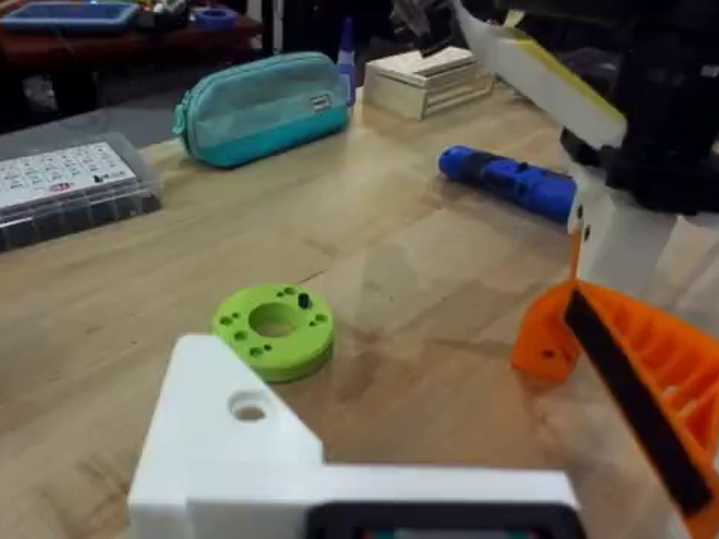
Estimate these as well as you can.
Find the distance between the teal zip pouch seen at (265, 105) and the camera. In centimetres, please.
That's 64.2 centimetres.
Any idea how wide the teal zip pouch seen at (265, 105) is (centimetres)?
Just about 10.3 centimetres.
